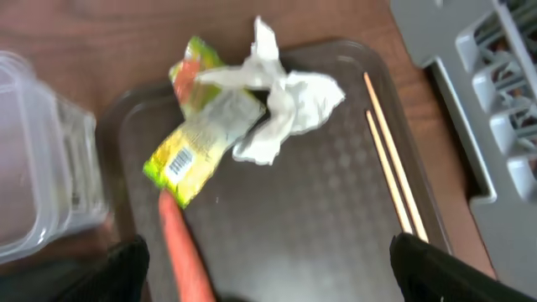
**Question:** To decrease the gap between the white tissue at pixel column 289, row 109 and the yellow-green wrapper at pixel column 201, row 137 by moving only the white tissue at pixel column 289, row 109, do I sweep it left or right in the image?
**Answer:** left

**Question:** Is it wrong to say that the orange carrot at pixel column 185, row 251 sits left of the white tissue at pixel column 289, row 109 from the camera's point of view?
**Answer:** no

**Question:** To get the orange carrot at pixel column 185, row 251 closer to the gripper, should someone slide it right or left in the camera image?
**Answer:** right

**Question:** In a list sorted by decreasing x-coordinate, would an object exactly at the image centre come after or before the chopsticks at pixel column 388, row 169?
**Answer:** after

